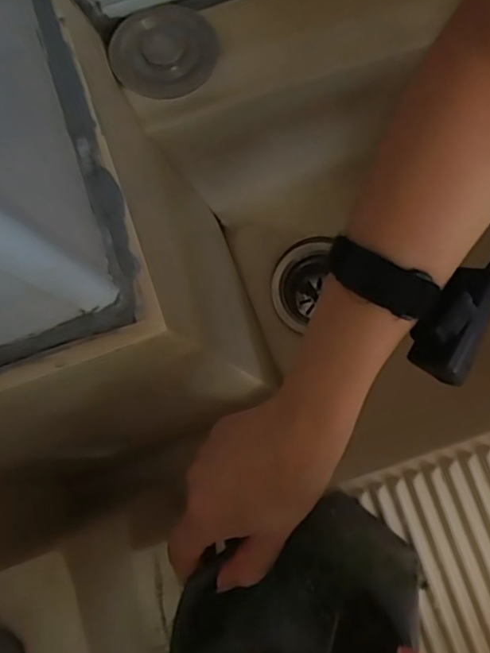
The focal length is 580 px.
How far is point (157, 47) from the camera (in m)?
0.463
